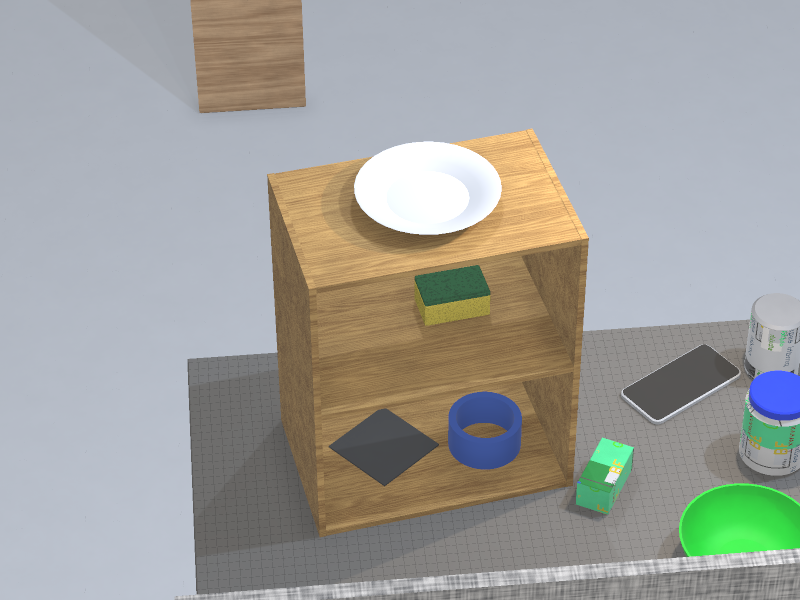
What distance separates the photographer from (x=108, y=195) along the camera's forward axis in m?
4.81

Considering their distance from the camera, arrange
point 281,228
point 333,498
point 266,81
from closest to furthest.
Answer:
point 281,228, point 333,498, point 266,81

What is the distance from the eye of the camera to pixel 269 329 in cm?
449.4

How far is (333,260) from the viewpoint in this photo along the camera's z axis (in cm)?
263.7

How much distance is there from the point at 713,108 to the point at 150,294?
4.392 ft

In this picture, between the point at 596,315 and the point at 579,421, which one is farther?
the point at 596,315

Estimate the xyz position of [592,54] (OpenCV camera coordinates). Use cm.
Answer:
(43.8, -55.8, 517.4)

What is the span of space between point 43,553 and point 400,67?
159.2cm

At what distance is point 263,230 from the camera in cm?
471.9

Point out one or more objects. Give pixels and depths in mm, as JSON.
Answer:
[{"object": "sponge", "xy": [452, 295], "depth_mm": 2840}, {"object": "box", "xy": [604, 476], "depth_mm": 2898}]

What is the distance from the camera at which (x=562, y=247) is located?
2.66 m

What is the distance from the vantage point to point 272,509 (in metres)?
2.92

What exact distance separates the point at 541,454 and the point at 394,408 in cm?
21.1

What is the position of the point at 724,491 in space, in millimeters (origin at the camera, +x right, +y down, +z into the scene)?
(410, 242, 2873)

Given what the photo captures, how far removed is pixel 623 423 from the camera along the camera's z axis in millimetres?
3028

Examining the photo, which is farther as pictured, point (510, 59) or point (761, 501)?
point (510, 59)

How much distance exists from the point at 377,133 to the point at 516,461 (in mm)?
2086

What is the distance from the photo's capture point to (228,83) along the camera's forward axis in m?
4.97
